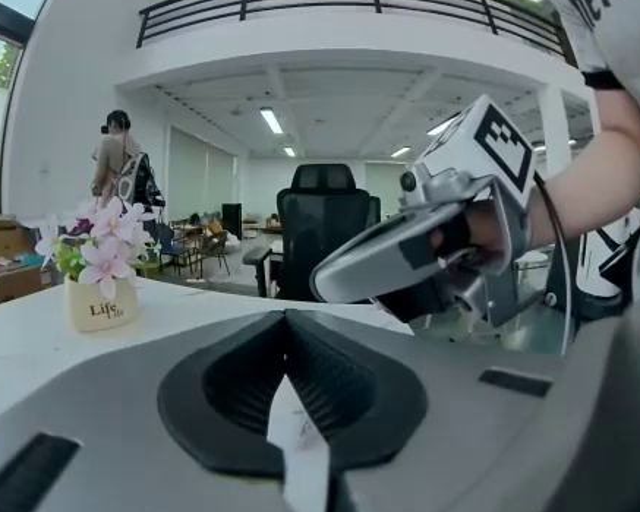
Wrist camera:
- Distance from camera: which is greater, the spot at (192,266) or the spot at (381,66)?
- the spot at (192,266)
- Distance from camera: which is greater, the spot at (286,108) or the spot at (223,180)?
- the spot at (223,180)
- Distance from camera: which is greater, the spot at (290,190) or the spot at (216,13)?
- the spot at (216,13)
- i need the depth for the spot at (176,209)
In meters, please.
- around 3.20 m
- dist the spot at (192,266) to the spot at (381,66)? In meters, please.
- around 3.79 m
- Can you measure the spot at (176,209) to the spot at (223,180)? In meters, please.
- around 1.67 m
